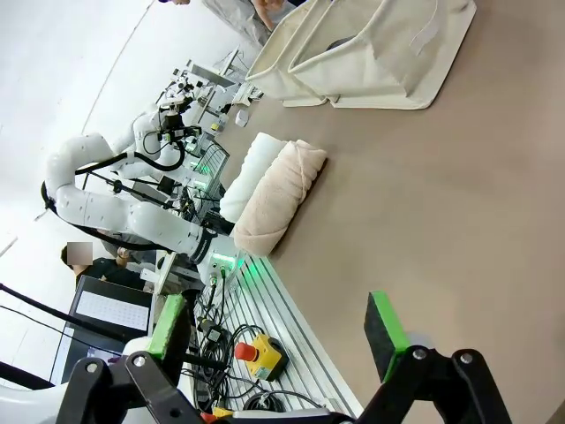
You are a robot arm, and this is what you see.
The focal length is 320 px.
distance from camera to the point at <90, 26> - 148.8 in
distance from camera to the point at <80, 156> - 32.6 in
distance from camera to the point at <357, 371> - 12.2 in
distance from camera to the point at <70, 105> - 162.5 in
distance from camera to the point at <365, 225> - 15.7 in
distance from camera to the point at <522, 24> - 10.4 in
